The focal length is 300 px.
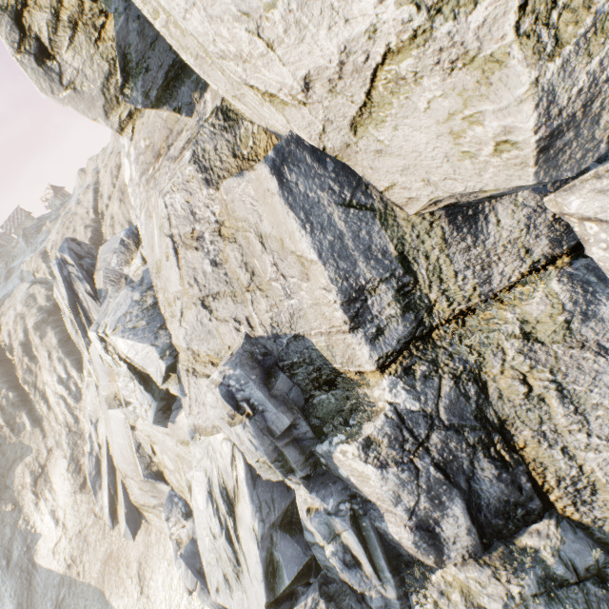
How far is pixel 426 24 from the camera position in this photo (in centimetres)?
321

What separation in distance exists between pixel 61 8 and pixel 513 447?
1549 centimetres

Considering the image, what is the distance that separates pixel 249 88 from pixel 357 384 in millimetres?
6842

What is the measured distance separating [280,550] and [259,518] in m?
1.07

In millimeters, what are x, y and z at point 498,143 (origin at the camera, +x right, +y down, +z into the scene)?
(2417, -2013, 3801)

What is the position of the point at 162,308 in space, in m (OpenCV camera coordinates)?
(-5.64, 0.17, 12.08)

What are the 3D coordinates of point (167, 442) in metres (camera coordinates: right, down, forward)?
(-6.25, 6.34, 13.94)

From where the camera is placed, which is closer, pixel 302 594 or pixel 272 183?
pixel 272 183

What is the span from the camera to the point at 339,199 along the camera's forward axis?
6.40 meters

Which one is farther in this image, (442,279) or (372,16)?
(442,279)

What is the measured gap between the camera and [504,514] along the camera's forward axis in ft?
22.7

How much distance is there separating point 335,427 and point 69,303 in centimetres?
1685

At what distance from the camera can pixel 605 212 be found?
14.8 ft

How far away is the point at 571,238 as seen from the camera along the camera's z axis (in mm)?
5305

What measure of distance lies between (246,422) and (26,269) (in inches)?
1886

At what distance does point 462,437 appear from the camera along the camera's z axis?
22.1 feet

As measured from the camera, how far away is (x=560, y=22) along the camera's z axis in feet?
9.43

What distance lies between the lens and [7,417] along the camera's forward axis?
2627 cm

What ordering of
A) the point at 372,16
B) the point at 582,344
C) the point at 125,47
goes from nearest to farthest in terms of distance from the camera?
the point at 372,16 → the point at 582,344 → the point at 125,47

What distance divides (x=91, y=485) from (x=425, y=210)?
85.5ft

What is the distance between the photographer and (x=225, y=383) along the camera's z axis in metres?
8.14

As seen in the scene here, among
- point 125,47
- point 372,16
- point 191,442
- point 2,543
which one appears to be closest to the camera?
point 372,16

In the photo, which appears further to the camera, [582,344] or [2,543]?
[2,543]
